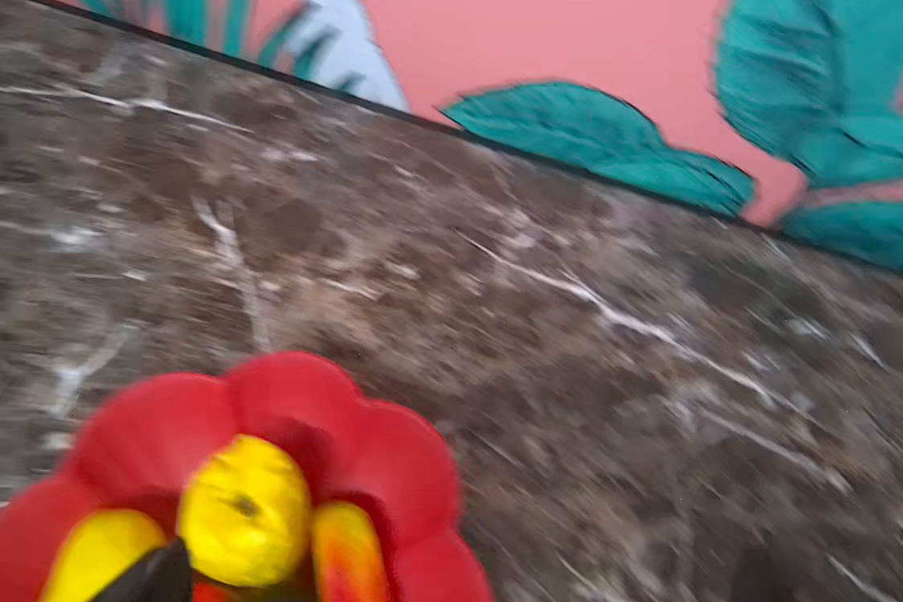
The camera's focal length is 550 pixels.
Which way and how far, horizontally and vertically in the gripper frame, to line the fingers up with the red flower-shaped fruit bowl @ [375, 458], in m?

left 0.047, down 0.162

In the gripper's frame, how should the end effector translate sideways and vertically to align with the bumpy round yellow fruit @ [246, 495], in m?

left 0.103, down 0.135

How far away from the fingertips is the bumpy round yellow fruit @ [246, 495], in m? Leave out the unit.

0.215

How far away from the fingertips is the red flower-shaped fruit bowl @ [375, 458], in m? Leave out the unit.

0.245

